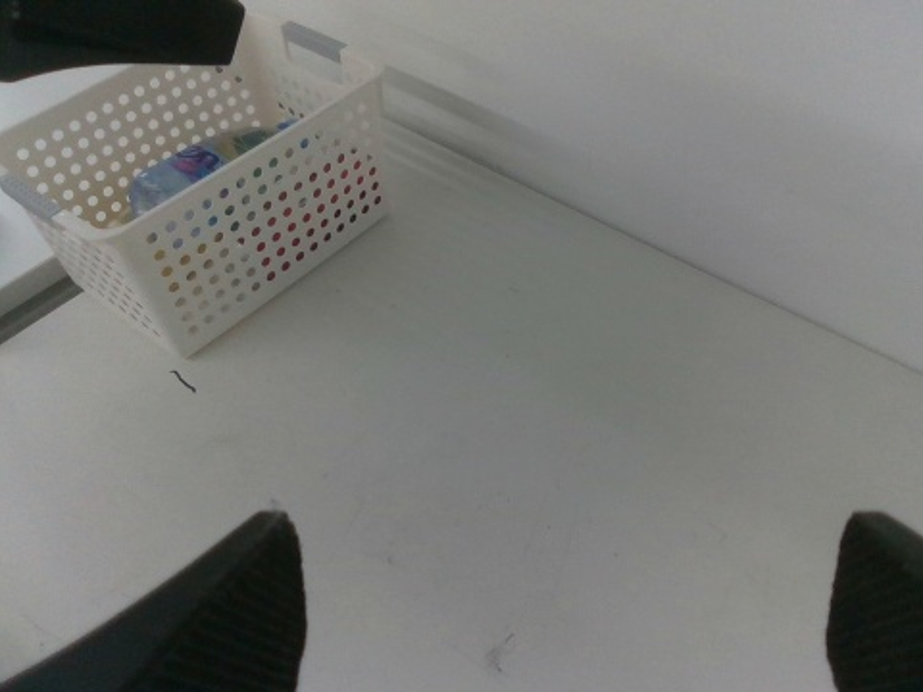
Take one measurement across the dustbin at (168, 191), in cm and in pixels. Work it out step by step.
Real size ≈ 28.3 cm
Opposite edges: (64, 266), (358, 56)
Size in pixels = √((358 − 64)² + (266 − 56)²) = 361 px
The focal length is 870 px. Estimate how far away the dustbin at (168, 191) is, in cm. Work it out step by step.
Depth = focal length × real size ÷ size in pixels = 870 × 28.3 ÷ 361 = 68.2 cm
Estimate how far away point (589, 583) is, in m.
0.548
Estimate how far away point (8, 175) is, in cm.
60.4
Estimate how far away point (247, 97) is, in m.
0.813
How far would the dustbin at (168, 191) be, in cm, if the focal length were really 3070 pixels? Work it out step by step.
Depth = focal length × real size ÷ size in pixels = 3070 × 28.3 ÷ 361 = 240.7 cm
